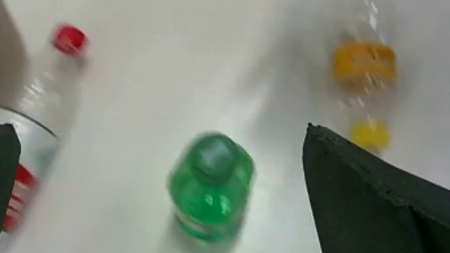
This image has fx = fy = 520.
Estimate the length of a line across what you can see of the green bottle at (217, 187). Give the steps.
Actual size ≈ 5.6 cm
Opposite edges: (170, 175), (247, 195)
Size in the image = sqrt((247 - 170)^2 + (195 - 175)^2) = 80 px
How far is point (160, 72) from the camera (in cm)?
51.9
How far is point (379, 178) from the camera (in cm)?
10.0
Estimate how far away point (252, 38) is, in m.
0.530
